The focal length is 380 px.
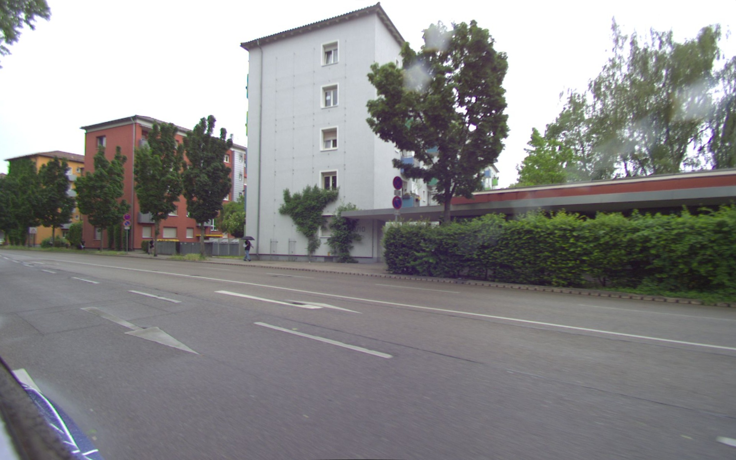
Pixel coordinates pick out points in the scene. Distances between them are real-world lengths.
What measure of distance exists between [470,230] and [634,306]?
242 inches

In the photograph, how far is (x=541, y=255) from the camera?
489 inches

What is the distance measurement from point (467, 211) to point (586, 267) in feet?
21.7

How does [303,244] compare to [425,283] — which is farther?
[303,244]

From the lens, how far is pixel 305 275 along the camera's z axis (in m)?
16.7

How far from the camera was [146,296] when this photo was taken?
9.59 meters

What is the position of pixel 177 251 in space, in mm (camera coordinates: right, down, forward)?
(-16775, 2012, 34711)

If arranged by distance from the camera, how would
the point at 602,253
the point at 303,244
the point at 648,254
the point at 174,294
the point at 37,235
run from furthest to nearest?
the point at 37,235
the point at 303,244
the point at 602,253
the point at 648,254
the point at 174,294

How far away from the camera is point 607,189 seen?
15678 millimetres

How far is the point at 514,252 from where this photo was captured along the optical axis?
12.8 meters

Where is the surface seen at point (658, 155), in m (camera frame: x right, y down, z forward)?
(20.36, -4.90, 26.31)

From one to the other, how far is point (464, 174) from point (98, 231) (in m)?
48.3

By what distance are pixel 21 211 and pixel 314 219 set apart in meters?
52.6

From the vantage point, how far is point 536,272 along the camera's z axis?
41.3ft

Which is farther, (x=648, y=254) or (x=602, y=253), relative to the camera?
(x=602, y=253)

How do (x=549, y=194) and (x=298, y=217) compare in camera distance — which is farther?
(x=298, y=217)

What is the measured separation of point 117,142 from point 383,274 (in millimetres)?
43749

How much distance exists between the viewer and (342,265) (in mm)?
23244

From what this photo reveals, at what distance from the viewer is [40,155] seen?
64.4 m

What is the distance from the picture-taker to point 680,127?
2987 cm

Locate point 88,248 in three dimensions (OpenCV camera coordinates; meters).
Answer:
(-34.37, 2.42, 47.98)

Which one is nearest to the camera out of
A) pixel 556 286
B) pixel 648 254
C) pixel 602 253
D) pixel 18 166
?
pixel 648 254

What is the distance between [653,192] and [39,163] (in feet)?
272
